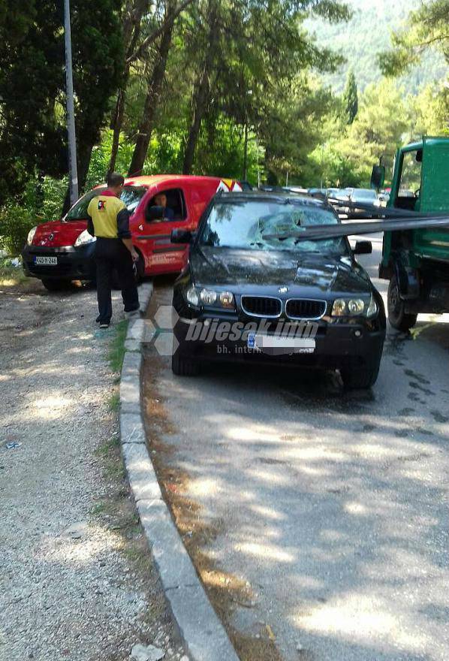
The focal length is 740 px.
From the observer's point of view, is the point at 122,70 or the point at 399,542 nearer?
the point at 399,542

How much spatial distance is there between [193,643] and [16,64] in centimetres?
1635

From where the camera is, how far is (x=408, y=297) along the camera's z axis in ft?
28.3

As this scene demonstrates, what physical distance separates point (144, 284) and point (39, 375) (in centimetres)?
491

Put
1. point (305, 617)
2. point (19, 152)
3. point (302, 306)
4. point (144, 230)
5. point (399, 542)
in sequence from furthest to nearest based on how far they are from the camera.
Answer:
1. point (19, 152)
2. point (144, 230)
3. point (302, 306)
4. point (399, 542)
5. point (305, 617)

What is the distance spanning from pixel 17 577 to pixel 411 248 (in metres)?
6.42

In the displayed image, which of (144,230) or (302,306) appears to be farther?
(144,230)

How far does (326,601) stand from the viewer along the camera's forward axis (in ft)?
11.5

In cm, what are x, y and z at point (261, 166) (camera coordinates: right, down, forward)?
(226, -997, 4512)

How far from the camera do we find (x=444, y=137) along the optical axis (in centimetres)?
894

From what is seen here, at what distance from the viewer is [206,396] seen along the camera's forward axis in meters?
6.52

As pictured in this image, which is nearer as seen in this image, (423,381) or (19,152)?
(423,381)

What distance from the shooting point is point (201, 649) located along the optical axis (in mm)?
3008

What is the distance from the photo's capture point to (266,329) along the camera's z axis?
623cm

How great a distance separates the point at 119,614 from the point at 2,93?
51.4ft

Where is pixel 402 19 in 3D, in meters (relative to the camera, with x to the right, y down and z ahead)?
(7.33, -12.76, 30.52)

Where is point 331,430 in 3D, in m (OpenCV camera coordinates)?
(0.84, 0.79, 5.82)

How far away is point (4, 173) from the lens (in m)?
17.6

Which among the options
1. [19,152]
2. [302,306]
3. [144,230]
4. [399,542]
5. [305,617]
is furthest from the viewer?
[19,152]

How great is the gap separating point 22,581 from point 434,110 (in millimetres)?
43241

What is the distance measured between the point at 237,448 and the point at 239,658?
95.3 inches

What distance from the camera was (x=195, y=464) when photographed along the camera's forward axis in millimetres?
5051

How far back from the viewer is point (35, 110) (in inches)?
673
